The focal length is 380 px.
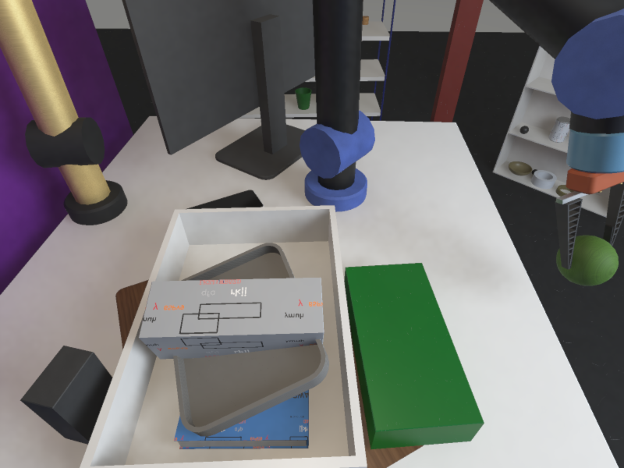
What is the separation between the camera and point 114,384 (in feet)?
1.321

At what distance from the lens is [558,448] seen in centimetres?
42.3

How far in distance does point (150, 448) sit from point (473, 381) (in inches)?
15.33

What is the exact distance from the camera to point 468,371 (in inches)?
19.27

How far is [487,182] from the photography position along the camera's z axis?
7.035ft

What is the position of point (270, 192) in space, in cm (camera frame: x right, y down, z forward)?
(-8.5, -8.5, 77.7)

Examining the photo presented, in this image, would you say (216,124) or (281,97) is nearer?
(216,124)

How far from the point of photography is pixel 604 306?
4.955 ft

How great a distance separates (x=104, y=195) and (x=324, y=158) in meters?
0.411

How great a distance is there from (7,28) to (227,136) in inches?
18.95

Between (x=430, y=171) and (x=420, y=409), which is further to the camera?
(x=430, y=171)

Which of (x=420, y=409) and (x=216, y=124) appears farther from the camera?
(x=216, y=124)

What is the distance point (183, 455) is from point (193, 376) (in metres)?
0.082

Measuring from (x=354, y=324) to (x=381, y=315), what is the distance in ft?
0.121

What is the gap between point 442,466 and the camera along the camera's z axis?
410mm

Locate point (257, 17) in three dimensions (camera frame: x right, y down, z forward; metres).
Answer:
(-0.101, -0.402, 0.708)

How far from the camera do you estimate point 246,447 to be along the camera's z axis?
0.422 m

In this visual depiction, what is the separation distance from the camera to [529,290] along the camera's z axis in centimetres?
58.6

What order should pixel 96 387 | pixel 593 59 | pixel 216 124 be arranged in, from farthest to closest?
pixel 216 124
pixel 96 387
pixel 593 59

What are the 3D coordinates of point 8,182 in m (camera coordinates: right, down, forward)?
(-0.540, -0.091, 0.677)

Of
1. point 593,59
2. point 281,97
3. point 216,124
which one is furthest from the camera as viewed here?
point 281,97

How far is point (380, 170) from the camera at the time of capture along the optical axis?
2.735ft

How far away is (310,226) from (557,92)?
379 millimetres
